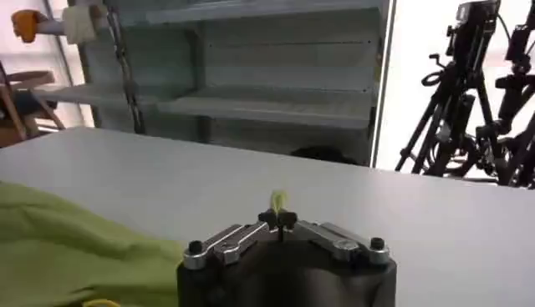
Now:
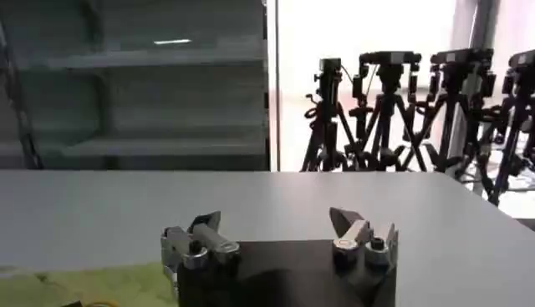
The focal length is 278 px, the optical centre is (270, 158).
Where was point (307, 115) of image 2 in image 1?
[425, 82]
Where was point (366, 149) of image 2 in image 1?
[510, 134]
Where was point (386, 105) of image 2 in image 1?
out of view
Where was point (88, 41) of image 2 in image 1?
out of view
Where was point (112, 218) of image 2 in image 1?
[183, 215]
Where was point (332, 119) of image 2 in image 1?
[468, 92]
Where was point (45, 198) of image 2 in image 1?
[127, 171]
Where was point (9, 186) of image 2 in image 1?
[102, 150]
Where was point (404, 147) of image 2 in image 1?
out of view
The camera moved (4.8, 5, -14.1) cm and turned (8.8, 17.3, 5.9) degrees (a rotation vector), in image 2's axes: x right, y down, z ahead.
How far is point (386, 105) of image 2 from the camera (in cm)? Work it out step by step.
Same point in image 1: out of view, so can't triangulate
Depth by eye ≈ 117.2 cm
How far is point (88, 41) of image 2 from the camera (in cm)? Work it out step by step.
Same point in image 1: out of view, so can't triangulate
Depth by eye ≈ 135.3 cm
